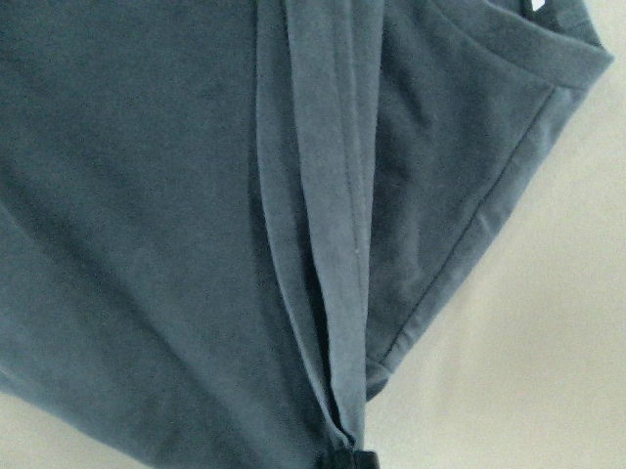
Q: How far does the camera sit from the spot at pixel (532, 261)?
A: Its depth is about 19.0 cm.
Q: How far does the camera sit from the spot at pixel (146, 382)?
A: Its depth is about 16.4 cm.
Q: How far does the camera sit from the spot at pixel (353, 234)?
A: Its depth is about 15.7 cm.
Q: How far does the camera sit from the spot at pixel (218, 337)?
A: Its depth is about 16.5 cm.
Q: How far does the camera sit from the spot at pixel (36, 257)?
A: Its depth is about 15.8 cm.
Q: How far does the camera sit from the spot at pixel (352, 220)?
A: Its depth is about 15.7 cm.
